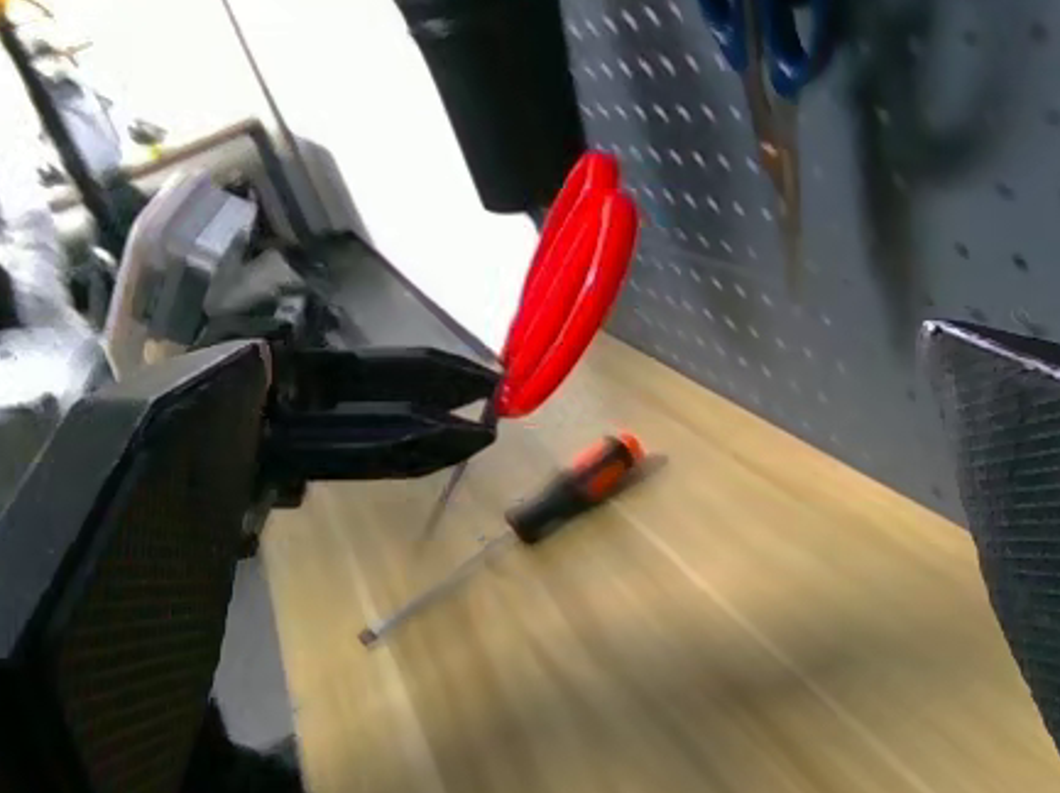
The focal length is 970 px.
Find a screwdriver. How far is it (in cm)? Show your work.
Pixel: (603, 466)
Edges: (368, 644), (640, 443)
Span in the image = sqrt((640 - 368)^2 + (644 - 443)^2) = 338 px
True span: about 18.7 cm
Distance = focal length * true span / span in the image = 970 * 18.7 / 338 = 53.7 cm
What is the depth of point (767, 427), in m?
0.547
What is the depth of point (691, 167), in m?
0.477
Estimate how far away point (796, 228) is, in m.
0.410
